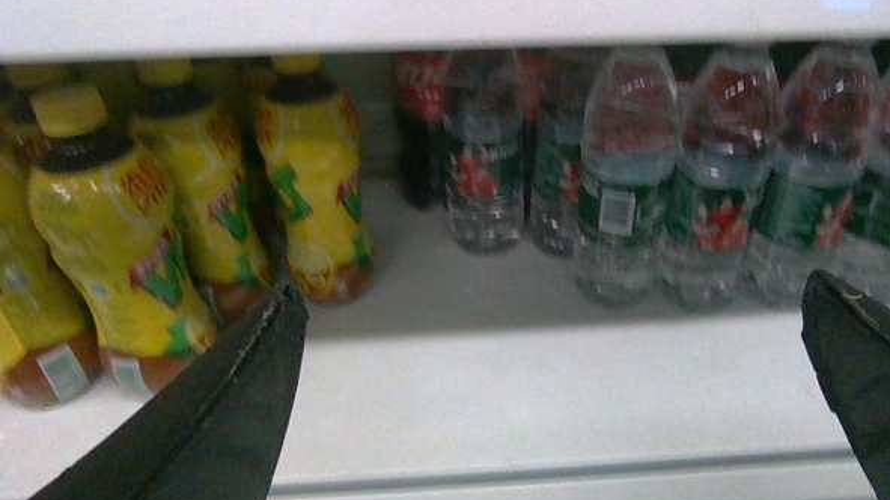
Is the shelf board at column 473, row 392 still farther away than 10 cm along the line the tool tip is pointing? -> yes
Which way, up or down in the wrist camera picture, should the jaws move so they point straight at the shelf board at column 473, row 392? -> down
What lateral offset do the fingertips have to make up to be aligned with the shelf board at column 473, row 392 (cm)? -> 2.0 cm to the left
